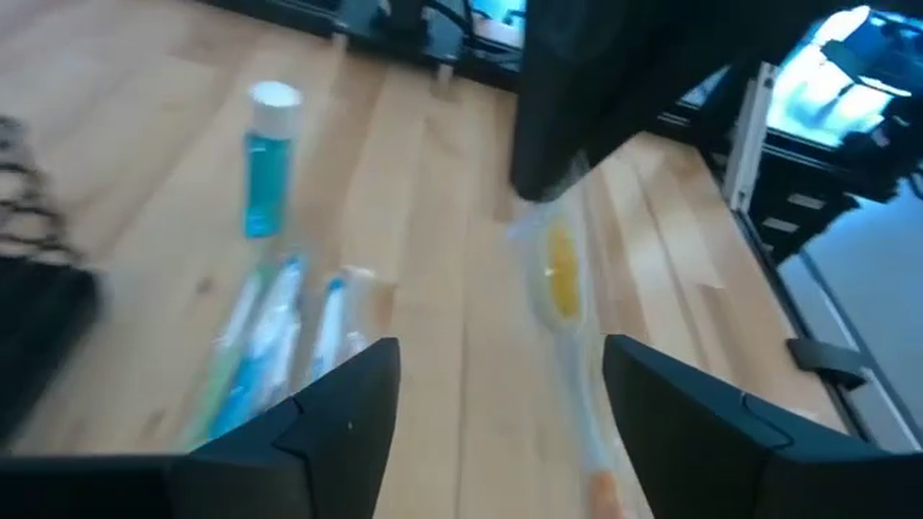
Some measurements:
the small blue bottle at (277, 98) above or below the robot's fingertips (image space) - above
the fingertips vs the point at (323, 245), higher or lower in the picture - lower
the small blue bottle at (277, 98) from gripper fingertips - 7.4 inches
